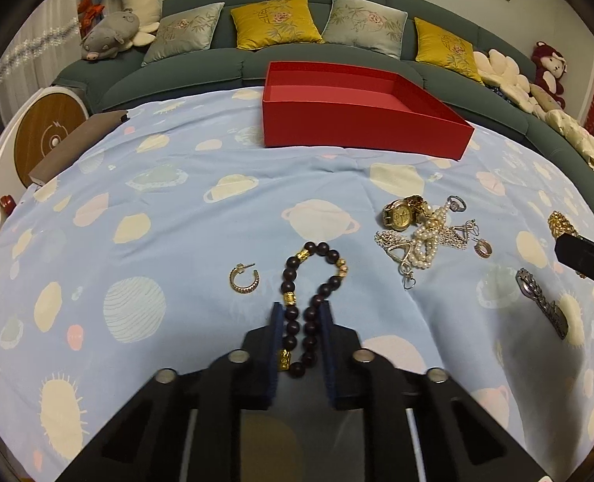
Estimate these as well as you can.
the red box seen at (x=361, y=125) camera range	210 millimeters.
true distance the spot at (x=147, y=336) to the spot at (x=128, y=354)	18 millimeters.
